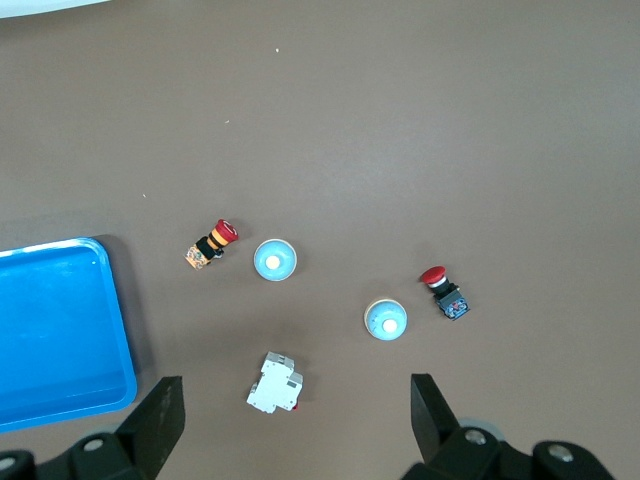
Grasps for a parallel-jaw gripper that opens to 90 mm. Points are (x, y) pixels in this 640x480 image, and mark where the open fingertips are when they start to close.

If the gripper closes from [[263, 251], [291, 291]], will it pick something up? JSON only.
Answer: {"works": false, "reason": "finger_hits_object"}

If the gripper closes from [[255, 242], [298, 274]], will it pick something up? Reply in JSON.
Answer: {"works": true}

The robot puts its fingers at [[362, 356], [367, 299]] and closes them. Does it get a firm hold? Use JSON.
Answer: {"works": false, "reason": "slips"}

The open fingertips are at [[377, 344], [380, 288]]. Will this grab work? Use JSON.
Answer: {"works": true}

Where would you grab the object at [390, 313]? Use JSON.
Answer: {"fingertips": [[362, 331], [406, 302]]}

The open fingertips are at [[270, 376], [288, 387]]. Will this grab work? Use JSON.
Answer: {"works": false, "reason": "too_narrow"}

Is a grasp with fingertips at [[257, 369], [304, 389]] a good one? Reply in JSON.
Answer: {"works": true}

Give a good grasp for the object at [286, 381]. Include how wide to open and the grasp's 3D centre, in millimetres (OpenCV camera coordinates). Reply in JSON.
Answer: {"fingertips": [[255, 371], [304, 392]], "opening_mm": 83, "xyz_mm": [-66, 218, 598]}

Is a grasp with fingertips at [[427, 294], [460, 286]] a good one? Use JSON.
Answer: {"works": true}

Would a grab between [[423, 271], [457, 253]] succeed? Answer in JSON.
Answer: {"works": false, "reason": "finger_hits_object"}

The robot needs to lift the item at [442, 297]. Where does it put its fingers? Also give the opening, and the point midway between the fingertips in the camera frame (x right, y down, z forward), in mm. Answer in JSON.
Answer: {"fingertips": [[426, 300], [459, 280]], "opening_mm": 59, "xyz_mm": [186, 76, 593]}

